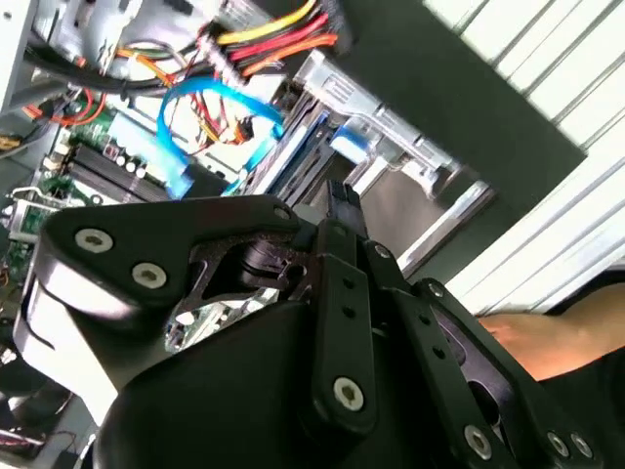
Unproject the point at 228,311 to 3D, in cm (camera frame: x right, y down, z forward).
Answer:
(-8.9, 8.4, 41.5)

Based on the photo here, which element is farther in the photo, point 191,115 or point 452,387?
point 191,115

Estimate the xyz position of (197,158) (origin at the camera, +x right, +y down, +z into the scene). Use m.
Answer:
(-0.100, -0.065, 0.339)

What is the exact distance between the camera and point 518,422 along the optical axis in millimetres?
89

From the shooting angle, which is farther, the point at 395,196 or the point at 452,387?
the point at 395,196

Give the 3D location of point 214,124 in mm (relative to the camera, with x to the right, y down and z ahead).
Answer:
(-65, -72, 259)

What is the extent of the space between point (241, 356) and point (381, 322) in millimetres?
45

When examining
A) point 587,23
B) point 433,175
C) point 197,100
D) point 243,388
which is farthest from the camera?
point 587,23

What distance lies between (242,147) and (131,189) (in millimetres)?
105

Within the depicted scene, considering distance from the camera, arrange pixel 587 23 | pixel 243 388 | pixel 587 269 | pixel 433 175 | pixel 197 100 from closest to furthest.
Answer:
pixel 243 388
pixel 433 175
pixel 197 100
pixel 587 23
pixel 587 269

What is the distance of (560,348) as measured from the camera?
402 millimetres

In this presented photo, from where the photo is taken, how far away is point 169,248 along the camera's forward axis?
0.261 feet

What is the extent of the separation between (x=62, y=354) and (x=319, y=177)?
13.7 cm

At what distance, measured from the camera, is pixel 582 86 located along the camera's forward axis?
31.3cm

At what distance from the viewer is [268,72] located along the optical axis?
24.0 centimetres

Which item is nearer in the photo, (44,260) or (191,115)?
(44,260)

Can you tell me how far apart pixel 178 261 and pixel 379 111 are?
0.112 metres

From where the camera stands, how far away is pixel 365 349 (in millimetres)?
76

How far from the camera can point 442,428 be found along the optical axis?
0.069 m

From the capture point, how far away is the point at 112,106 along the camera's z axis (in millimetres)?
316

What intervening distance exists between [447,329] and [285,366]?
0.196ft

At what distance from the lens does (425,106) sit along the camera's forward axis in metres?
0.153

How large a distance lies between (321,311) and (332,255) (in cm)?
2.3
